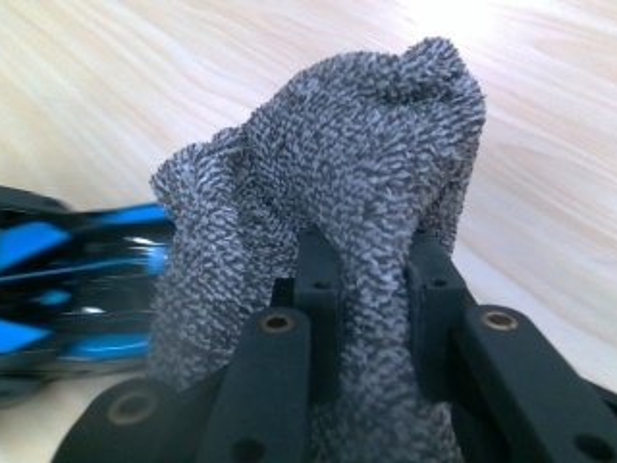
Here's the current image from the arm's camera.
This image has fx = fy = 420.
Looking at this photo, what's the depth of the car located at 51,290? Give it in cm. 15.7
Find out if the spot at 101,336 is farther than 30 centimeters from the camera no
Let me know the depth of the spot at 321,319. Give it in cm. 6.7
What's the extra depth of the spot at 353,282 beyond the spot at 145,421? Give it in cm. 2.3
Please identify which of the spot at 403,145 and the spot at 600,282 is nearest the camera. spot at 403,145
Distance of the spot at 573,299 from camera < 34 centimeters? yes
